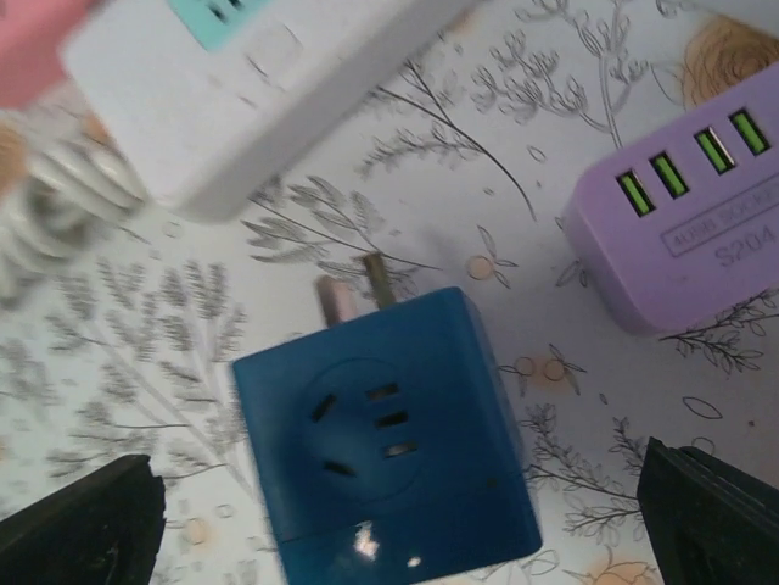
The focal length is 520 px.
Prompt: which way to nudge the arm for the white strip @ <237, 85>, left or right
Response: left

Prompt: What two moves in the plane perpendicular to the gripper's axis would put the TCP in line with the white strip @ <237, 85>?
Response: left 5.7 centimeters, then up 6.1 centimeters

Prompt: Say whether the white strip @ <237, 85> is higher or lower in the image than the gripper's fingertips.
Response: higher

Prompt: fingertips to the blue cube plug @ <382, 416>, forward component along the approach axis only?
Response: around 2.1 centimeters

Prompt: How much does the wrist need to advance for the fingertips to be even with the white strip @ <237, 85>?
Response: around 10.4 centimeters

